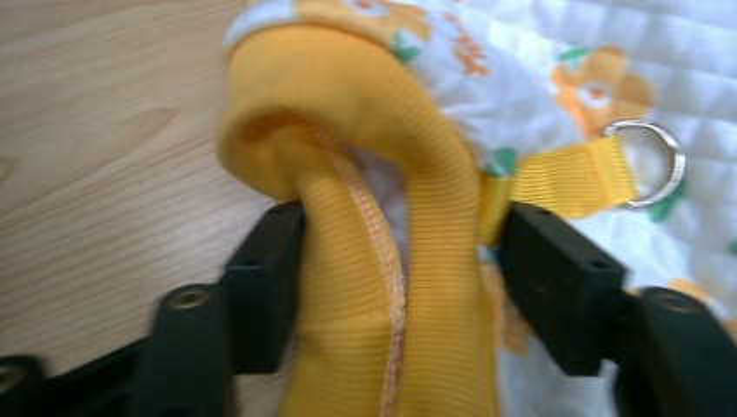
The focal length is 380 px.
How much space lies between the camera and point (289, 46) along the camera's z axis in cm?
7.7

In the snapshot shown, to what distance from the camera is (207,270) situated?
106 millimetres

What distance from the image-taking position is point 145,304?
0.335 feet

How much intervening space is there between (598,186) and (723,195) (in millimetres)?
34

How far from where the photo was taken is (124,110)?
12.4cm

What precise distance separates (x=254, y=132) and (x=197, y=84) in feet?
0.20

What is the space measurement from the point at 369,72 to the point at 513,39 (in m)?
0.06

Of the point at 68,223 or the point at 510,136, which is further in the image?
the point at 68,223

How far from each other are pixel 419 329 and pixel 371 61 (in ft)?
0.18

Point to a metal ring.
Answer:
(649, 162)

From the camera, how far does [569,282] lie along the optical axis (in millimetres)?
68

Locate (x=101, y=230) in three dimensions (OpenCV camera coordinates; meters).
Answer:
(-0.078, 0.006, 0.109)

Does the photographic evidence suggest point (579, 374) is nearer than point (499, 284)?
Yes

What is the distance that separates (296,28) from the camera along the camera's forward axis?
7.9 cm

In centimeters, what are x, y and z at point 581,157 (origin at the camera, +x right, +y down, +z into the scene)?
(5.2, -1.3, 9.2)

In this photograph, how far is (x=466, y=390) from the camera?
0.07 meters

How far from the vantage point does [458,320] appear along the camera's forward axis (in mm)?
77

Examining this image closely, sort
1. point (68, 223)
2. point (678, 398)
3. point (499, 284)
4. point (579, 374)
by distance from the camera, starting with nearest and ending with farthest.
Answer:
point (678, 398)
point (579, 374)
point (499, 284)
point (68, 223)
